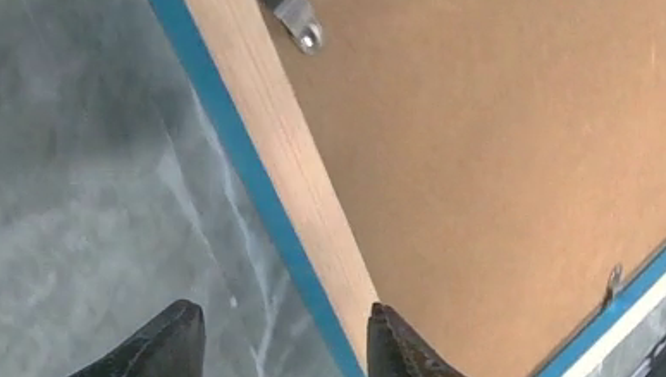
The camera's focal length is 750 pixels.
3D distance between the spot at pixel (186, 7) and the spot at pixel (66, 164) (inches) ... 1.8
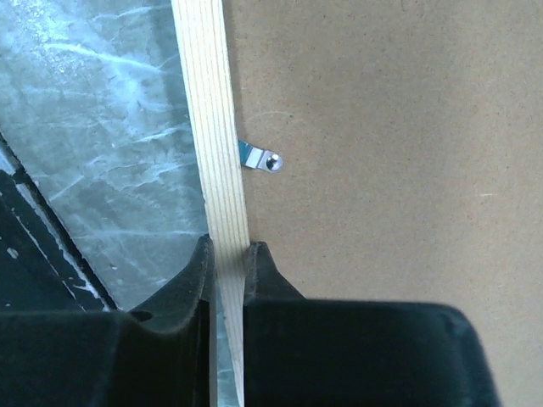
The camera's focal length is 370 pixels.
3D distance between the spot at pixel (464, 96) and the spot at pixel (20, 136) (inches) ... 6.6
